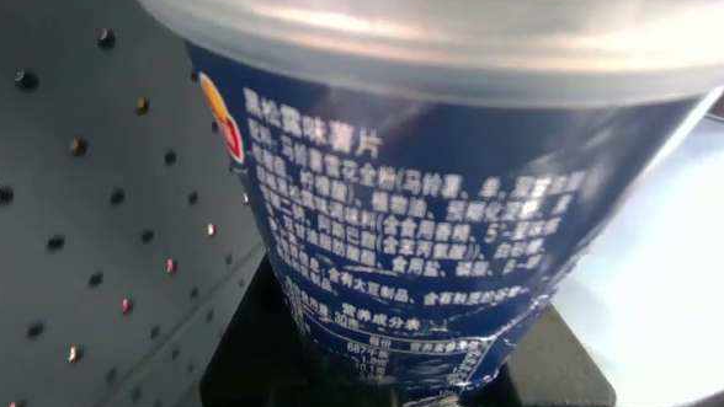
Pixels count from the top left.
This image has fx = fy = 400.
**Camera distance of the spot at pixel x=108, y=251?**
148 mm

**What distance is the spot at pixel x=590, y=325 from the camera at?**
262 mm

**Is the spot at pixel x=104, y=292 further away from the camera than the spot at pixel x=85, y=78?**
yes

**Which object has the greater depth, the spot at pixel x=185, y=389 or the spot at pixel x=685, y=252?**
the spot at pixel x=685, y=252

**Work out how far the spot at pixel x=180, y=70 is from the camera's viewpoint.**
143 mm

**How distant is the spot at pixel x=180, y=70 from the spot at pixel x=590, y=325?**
276 mm

